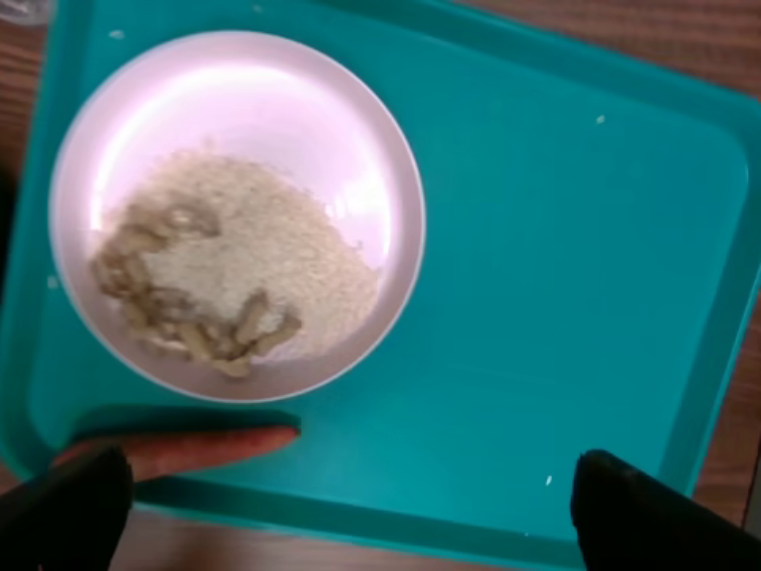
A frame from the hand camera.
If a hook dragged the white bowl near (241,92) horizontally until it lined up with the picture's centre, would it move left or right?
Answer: Right.
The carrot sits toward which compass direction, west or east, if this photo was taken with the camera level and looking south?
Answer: East.
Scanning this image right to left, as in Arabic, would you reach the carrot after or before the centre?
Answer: After.
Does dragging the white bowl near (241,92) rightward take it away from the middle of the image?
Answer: No.
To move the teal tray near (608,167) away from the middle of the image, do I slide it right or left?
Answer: Right.
